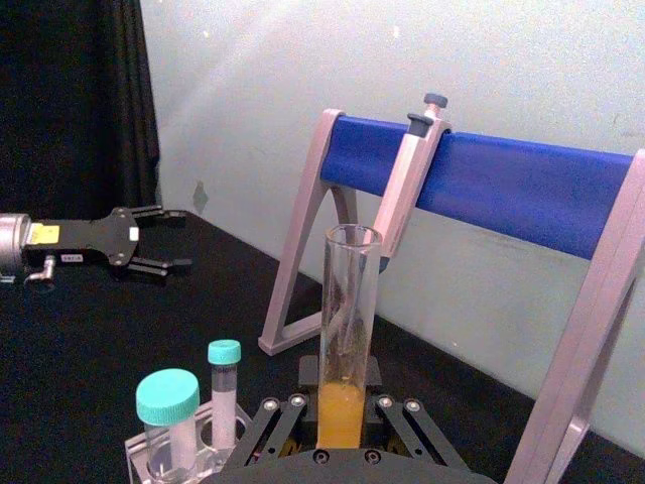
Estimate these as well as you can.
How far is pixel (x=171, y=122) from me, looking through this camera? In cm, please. The depth is 89.9 cm.
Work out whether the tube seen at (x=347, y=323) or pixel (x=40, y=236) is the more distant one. Probably pixel (x=40, y=236).
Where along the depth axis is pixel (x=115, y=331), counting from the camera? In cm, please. Its depth is about 47.3 cm.
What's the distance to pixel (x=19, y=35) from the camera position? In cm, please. Looks like 78.0 cm.
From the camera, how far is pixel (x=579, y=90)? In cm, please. Around 34.1 cm.
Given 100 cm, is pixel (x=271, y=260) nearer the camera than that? Yes
